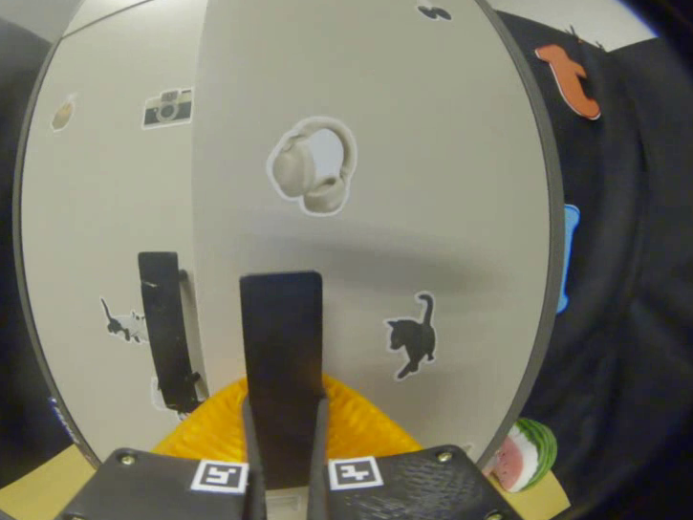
- camera-to-spot at pixel <90, 213> distance: 19 cm
- the spot at pixel <375, 85> depth (from camera): 14 cm
- the spot at pixel <185, 44> z-depth: 18 cm
- far object the spot at pixel <33, 225> vs the spot at pixel <282, 133>: the spot at pixel <33, 225>
